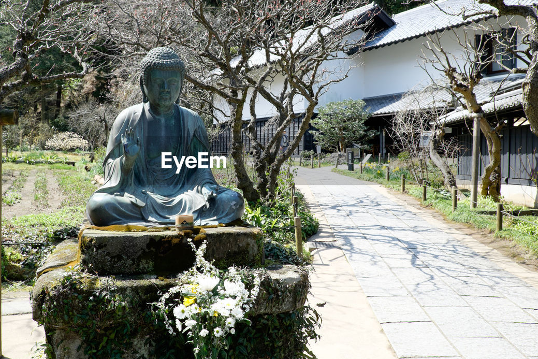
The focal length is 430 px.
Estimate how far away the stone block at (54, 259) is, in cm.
328.5
